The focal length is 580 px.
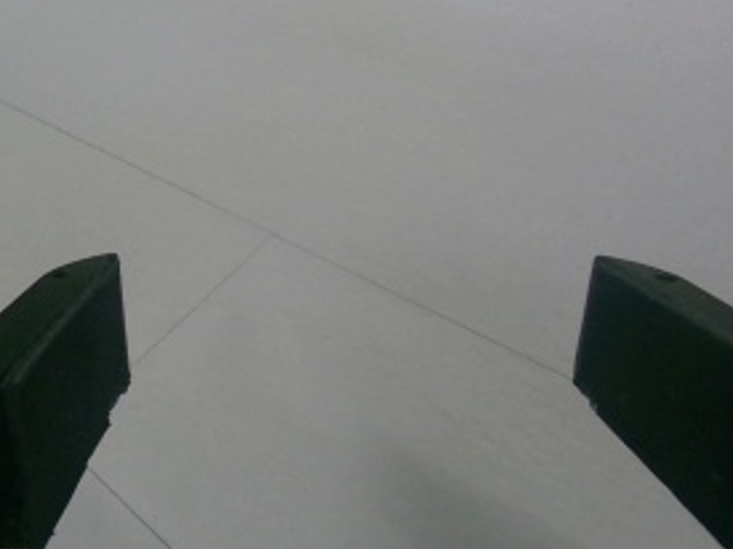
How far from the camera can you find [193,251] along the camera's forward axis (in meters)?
0.20

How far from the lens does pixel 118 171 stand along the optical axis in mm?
226

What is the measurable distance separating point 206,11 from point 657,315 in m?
0.31

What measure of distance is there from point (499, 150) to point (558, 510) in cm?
13.3

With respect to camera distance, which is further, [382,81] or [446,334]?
[382,81]

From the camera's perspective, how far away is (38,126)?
0.25 meters

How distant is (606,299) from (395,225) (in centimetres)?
11.1

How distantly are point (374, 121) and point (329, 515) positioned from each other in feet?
0.52

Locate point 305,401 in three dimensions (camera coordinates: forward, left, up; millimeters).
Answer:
(158, 17, -34)

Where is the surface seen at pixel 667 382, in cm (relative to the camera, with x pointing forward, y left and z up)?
(8.4, -4.0, -1.4)

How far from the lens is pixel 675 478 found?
8.4cm

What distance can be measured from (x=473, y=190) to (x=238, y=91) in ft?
0.40

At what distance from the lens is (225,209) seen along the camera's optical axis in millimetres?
209

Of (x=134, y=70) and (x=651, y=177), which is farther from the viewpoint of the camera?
(x=134, y=70)

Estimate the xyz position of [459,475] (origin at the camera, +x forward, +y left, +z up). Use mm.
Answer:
(144, -22, -48)

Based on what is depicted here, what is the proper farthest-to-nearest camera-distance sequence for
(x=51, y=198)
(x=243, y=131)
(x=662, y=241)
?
(x=243, y=131)
(x=51, y=198)
(x=662, y=241)

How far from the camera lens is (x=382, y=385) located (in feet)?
0.53

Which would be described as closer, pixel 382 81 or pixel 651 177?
pixel 651 177

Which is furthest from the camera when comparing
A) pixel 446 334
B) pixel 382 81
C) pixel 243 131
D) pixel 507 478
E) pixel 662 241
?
pixel 382 81

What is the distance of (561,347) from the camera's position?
168 millimetres

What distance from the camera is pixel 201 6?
321 mm

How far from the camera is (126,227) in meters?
0.20

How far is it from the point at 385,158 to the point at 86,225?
0.12 m
